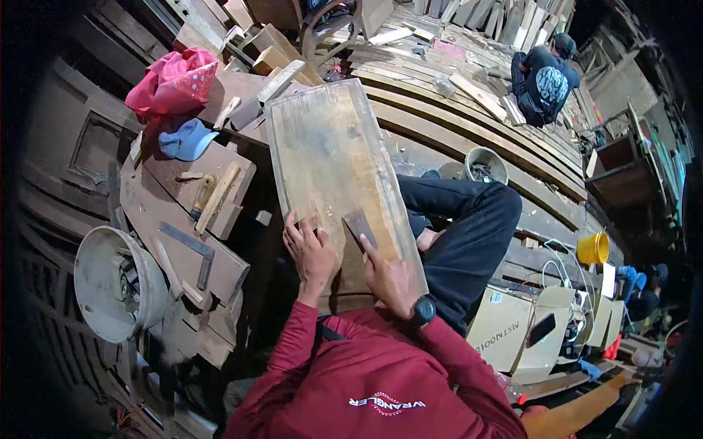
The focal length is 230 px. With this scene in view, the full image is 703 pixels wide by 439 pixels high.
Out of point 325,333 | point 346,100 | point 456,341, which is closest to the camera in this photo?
point 456,341

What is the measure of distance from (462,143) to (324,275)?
1.330 meters

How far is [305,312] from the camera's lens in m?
0.420

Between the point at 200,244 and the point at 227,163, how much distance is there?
0.229 metres

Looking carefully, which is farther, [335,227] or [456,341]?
[335,227]

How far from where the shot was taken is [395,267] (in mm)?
406

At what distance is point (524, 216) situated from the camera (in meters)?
1.322

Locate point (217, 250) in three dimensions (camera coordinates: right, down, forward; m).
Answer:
(-0.351, 0.086, 0.472)

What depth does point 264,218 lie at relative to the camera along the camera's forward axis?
0.718 m

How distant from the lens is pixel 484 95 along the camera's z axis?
4.289 ft

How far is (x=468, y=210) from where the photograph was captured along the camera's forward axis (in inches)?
22.35

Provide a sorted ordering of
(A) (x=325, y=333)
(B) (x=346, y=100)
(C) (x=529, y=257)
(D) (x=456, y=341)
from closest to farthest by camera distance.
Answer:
1. (D) (x=456, y=341)
2. (A) (x=325, y=333)
3. (B) (x=346, y=100)
4. (C) (x=529, y=257)

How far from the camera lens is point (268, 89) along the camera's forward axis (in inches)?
21.69

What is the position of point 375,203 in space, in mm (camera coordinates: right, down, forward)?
(35, -28, 502)

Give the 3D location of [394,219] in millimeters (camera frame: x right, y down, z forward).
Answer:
(79, 8, 505)

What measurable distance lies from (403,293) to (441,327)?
11.3 centimetres

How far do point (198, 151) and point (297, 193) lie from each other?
0.369m

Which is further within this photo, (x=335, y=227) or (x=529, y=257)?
(x=529, y=257)

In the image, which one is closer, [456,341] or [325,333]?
[456,341]

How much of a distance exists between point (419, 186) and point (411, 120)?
0.916 meters

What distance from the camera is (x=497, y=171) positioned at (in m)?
1.173

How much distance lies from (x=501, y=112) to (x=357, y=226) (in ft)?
5.139

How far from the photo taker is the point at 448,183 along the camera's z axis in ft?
1.997
